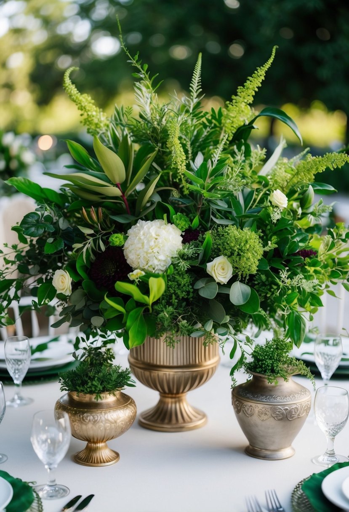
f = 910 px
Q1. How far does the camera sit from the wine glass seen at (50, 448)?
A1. About 1.62 metres from the camera.

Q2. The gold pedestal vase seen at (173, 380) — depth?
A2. Close to 1.95 metres.

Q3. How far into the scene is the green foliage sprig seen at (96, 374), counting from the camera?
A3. Around 1.81 metres.

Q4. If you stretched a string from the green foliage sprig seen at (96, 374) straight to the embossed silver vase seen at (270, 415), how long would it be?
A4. Straight line: 0.35 metres.

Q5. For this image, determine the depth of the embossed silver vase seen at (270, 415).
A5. Estimated at 1.78 metres.

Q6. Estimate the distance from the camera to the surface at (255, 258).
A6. 1.78 metres or so.

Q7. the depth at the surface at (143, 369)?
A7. It's about 1.95 metres away.

